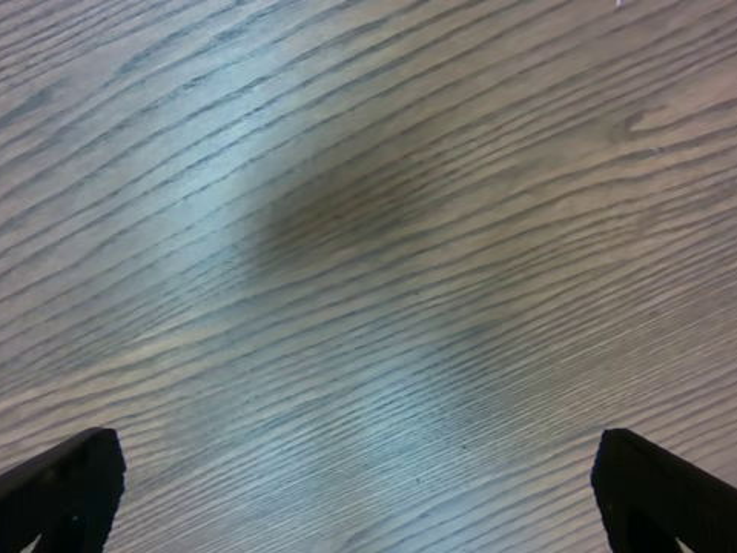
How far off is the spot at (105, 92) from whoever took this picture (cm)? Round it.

21 cm

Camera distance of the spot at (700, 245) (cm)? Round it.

27 cm

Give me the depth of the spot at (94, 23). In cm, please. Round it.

20 cm

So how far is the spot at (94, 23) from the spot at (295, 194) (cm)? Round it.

11 cm

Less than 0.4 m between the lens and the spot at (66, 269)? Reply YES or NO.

YES

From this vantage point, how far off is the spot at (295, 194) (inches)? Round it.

9 in

